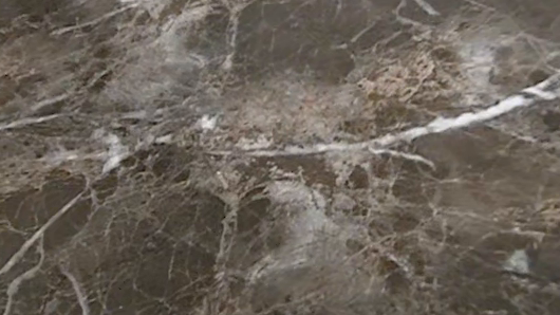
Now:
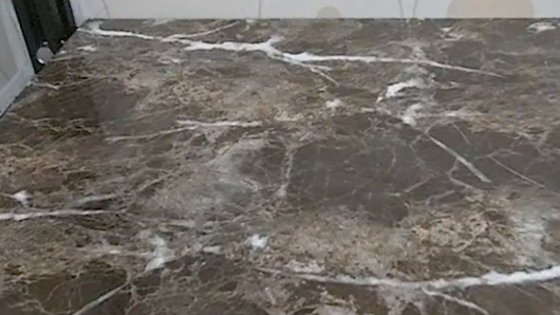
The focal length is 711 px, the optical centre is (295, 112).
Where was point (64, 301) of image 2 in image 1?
[31, 217]
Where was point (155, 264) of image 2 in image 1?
[112, 164]
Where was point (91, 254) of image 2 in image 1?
[50, 163]
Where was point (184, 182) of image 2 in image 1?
[132, 69]
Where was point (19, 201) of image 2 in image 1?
out of view
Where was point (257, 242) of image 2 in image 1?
[206, 124]
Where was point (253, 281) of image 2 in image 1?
[205, 167]
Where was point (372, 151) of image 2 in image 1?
[317, 0]
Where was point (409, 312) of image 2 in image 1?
[356, 175]
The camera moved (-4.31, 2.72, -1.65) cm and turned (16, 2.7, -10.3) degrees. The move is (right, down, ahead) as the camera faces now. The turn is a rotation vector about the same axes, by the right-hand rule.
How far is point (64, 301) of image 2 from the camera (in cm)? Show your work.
Same point in image 1: (31, 217)
Lens distortion: small, but non-square pixels can throw off triangulation
Depth: about 28.8 cm
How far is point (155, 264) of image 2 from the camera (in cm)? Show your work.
Same point in image 1: (112, 164)
Lens distortion: small, but non-square pixels can throw off triangulation
Depth: about 30.2 cm
